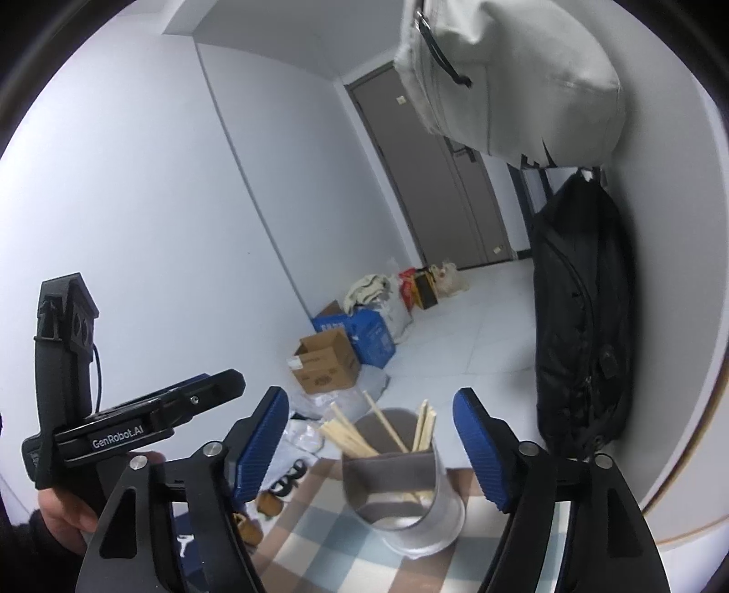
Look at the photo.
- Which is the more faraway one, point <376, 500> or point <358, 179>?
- Point <358, 179>, it's more distant.
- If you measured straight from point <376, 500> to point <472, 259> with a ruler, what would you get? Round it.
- About 2.4m apart.
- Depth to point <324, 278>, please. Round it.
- Its depth is about 1.6m.
